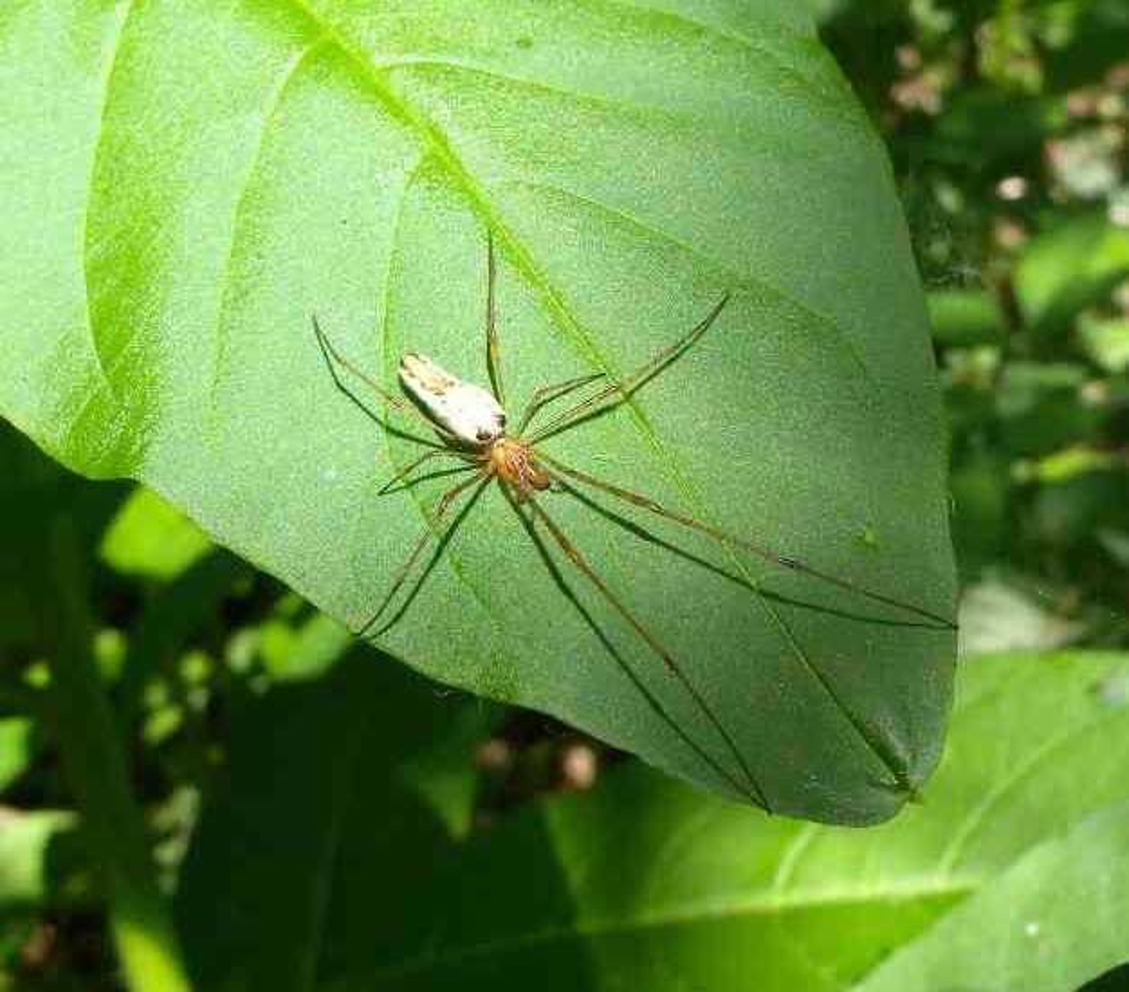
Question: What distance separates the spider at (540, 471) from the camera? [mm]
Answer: 90 millimetres.

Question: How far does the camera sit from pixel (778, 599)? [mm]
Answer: 84 millimetres.

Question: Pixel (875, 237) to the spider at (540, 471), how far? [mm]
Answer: 18 millimetres.

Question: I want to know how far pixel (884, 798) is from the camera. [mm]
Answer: 84 millimetres.

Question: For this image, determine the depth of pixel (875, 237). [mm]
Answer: 86 millimetres.

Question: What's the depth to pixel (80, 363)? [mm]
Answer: 84 millimetres.

